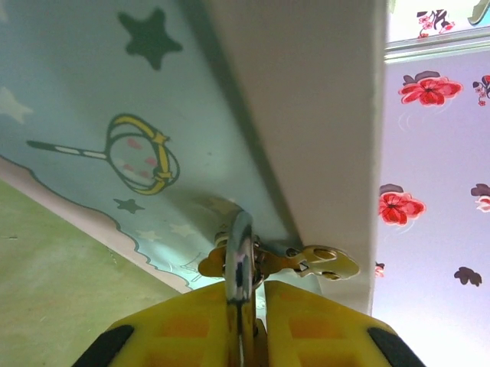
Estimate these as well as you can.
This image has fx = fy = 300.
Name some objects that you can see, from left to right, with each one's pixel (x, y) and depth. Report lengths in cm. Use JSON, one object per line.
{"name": "white cabinet door", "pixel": [309, 74], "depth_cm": 4.5}
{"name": "gold metal latch", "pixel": [331, 264], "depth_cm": 8.5}

